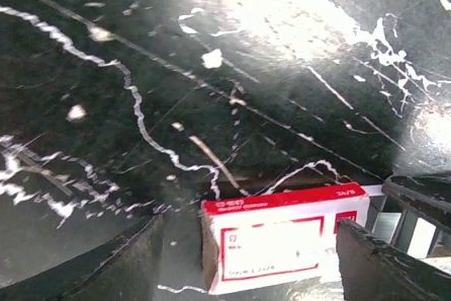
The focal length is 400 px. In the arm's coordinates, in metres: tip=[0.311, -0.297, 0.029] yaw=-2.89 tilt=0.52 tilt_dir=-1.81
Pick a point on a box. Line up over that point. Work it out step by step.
Box: pixel (266, 239)
Where the gripper would land: (246, 221)
Error right in the image ≈ 0.008 m
Error up in the image ≈ -0.009 m
Image right, in the arm's axes = (cos(yaw), sin(yaw)) = (cos(-2.89), sin(-2.89)) = (-0.969, -0.249)
Image up, in the arm's axes = (-sin(yaw), cos(yaw)) = (0.249, -0.969)
Move = error right × image right + error up × image up = 0.008 × (-0.969, -0.249) + (-0.009) × (0.249, -0.969) = (-0.010, 0.007) m
New position = tip + move = (0.311, -0.297) + (-0.010, 0.007) = (0.301, -0.290) m
Distance to move = √((-0.010)² + 0.007²) = 0.012 m
Lined up to begin with (within 0.02 m)? 0.012 < 0.02, so yes
